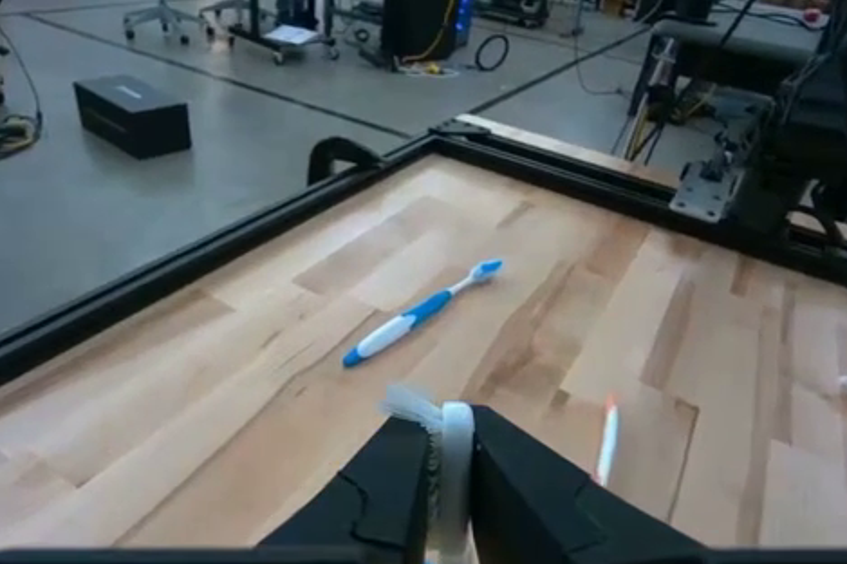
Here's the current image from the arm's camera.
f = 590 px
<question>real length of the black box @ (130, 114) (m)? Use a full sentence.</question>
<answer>Tip to tip, the black box @ (130, 114) measures about 0.598 meters.</answer>
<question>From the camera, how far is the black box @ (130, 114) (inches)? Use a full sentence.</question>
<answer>From the viewpoint of this photo, the black box @ (130, 114) is 96.2 inches away.</answer>
